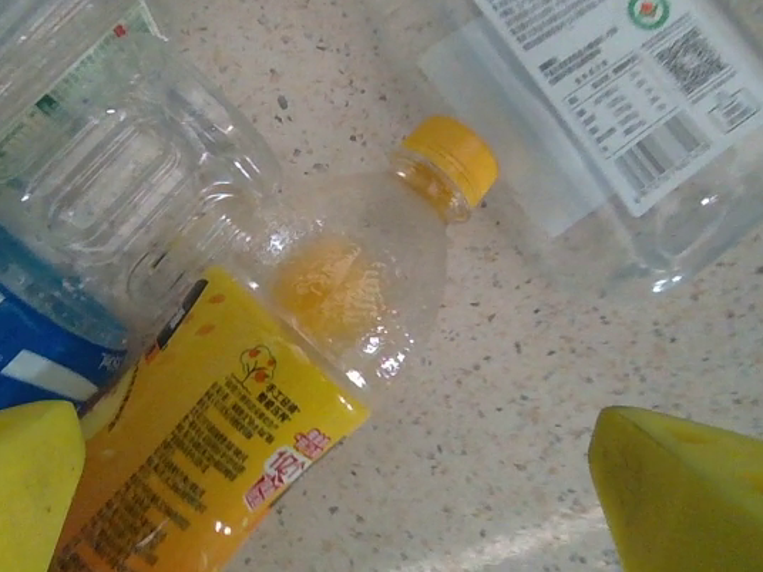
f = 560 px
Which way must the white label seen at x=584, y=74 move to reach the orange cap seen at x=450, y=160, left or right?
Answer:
left
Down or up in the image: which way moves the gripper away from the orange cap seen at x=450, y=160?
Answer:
down
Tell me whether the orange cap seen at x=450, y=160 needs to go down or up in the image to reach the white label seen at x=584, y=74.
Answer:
up
